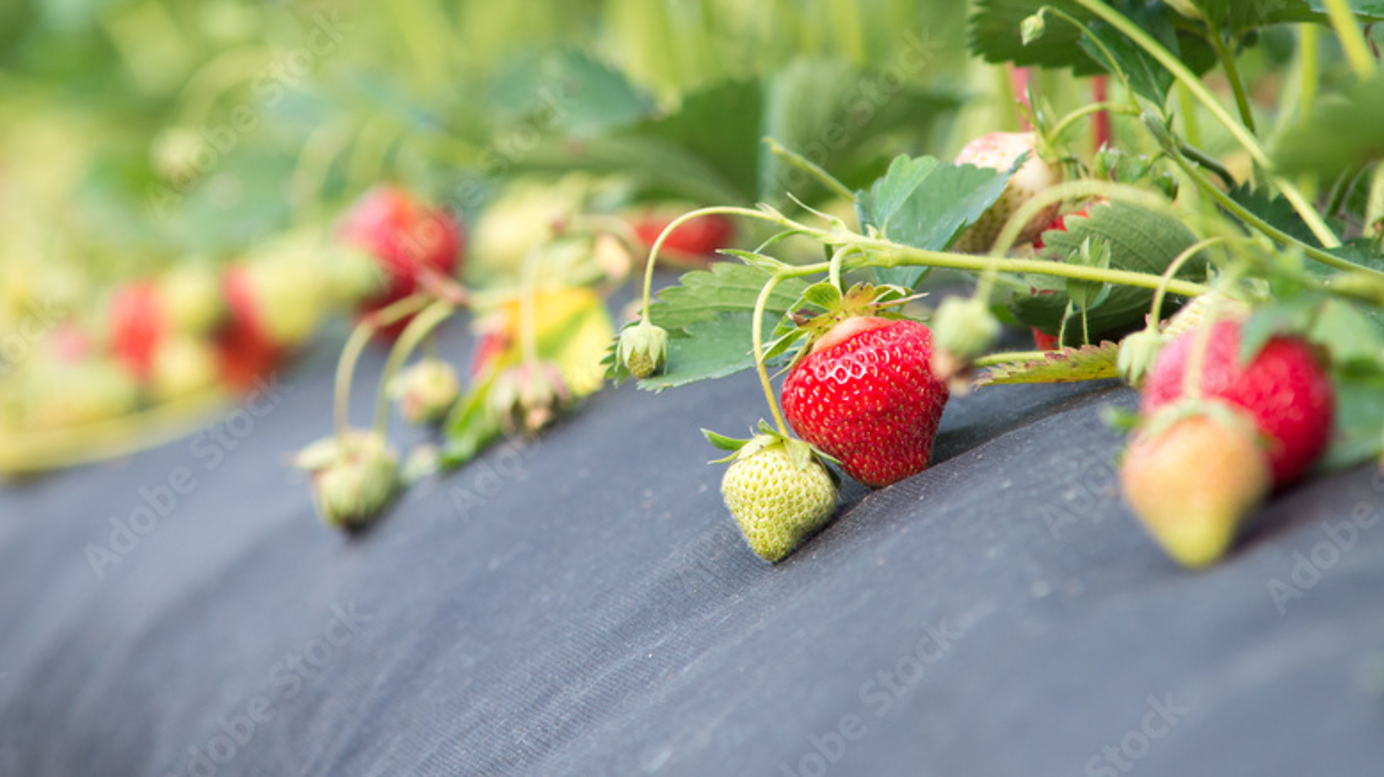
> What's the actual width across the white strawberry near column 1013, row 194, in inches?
Approximately 0.9 inches.
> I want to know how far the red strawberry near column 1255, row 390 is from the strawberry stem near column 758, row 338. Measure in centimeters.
Approximately 8.7 centimeters.
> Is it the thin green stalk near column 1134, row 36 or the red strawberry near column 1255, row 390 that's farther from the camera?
The thin green stalk.
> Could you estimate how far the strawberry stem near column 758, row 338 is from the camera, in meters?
Approximately 0.377 meters.
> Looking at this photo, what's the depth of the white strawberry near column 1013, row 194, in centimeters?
Approximately 42.9 centimeters.
